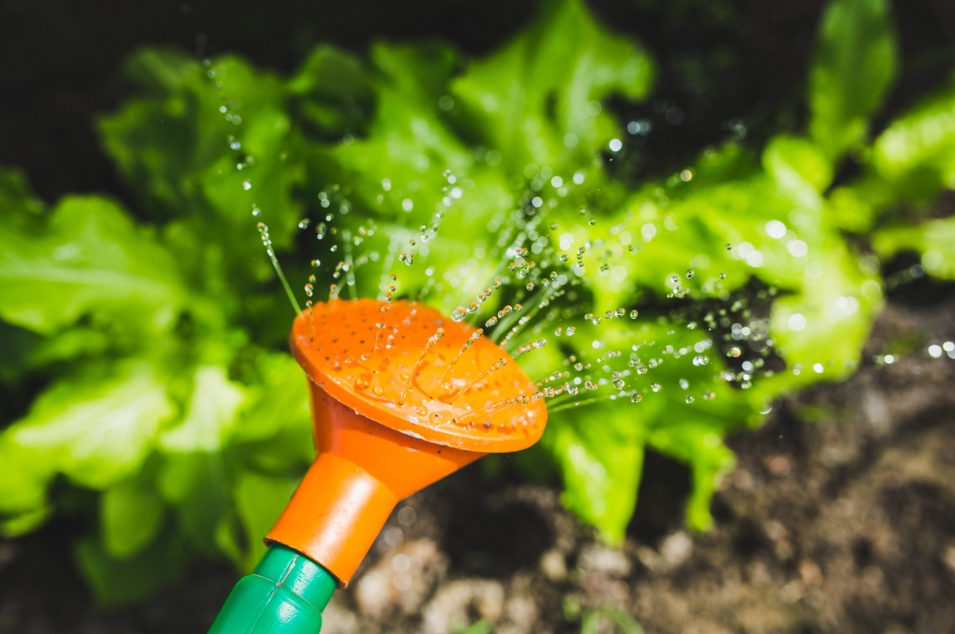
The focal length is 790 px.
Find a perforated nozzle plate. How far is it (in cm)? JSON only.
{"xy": [419, 375], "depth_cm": 25.0}
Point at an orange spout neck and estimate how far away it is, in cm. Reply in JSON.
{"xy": [356, 485], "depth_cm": 25.9}
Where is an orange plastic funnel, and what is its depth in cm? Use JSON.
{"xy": [394, 418], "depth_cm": 23.8}
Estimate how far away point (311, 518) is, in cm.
25.4
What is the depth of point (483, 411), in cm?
24.8
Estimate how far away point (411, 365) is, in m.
0.252
